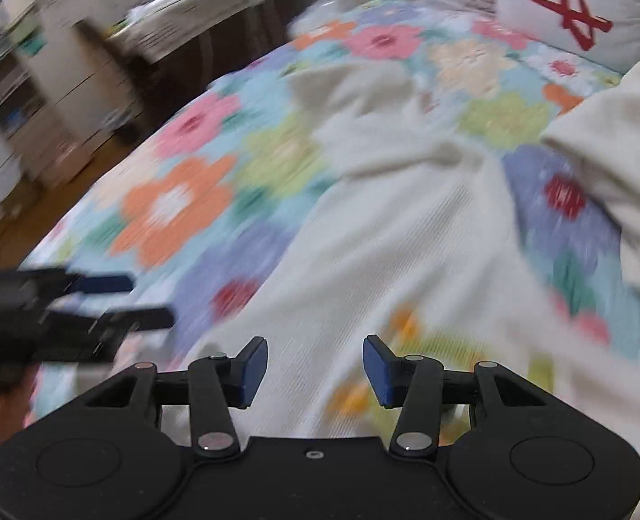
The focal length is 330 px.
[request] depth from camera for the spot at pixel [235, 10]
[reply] Roughly 865 millimeters.
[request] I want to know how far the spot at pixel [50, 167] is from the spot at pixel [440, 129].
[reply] Roughly 2676 millimeters.
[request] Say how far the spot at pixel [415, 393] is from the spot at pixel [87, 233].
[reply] Roughly 506 millimeters.
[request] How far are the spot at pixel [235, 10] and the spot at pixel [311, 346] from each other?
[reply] Roughly 1114 millimeters.
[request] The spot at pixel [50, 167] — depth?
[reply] Roughly 1857 millimeters.
